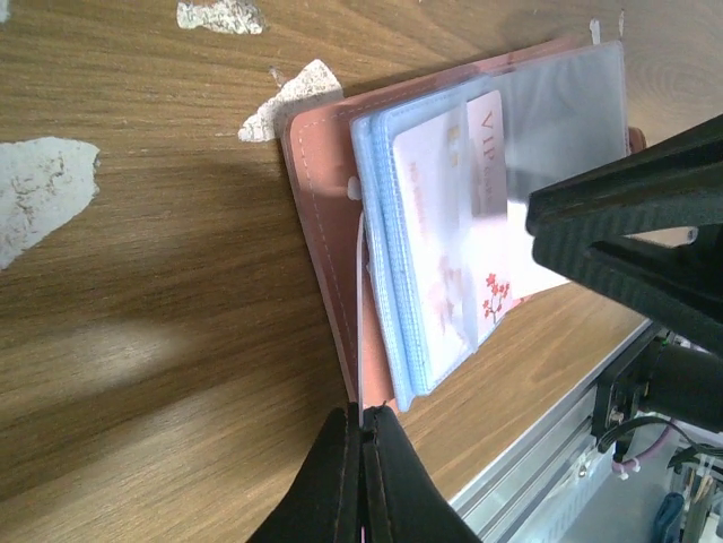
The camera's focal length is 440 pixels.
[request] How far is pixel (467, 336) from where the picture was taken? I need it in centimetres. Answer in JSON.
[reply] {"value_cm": 15.6}
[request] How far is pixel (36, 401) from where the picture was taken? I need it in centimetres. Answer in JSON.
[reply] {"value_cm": 8.4}
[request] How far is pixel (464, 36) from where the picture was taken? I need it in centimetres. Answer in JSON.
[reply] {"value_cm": 14.9}
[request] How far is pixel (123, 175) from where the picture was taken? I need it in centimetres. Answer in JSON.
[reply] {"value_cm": 8.7}
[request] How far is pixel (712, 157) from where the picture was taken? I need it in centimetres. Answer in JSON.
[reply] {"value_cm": 12.6}
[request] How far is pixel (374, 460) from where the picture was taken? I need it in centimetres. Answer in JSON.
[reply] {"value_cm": 7.0}
